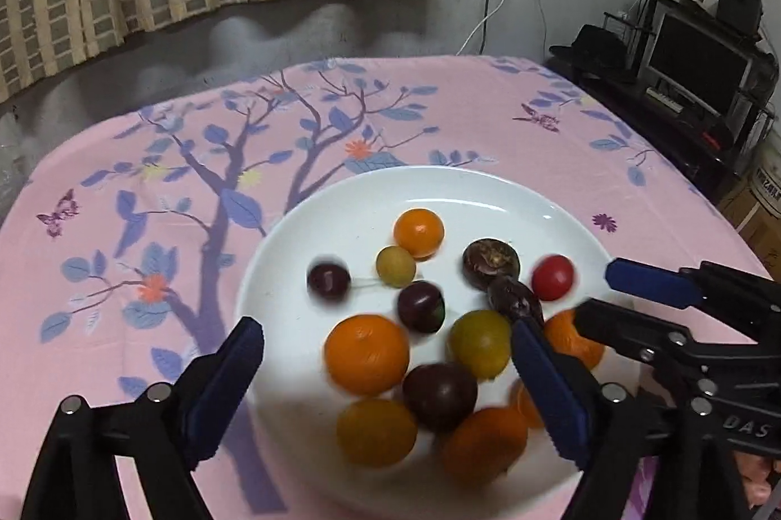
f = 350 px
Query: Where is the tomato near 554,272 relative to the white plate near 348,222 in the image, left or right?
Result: right
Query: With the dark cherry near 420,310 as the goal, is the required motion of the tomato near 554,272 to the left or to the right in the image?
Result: left
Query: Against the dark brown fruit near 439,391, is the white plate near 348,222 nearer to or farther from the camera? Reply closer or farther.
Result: farther
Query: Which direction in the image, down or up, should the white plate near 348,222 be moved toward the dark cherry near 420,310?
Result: down
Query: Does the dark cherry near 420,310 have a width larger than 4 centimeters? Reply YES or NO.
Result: NO.
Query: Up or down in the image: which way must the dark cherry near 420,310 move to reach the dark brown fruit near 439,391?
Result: down
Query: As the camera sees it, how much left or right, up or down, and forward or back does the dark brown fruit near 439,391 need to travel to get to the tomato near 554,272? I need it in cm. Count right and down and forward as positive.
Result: (8.5, -4.7, 5.8)
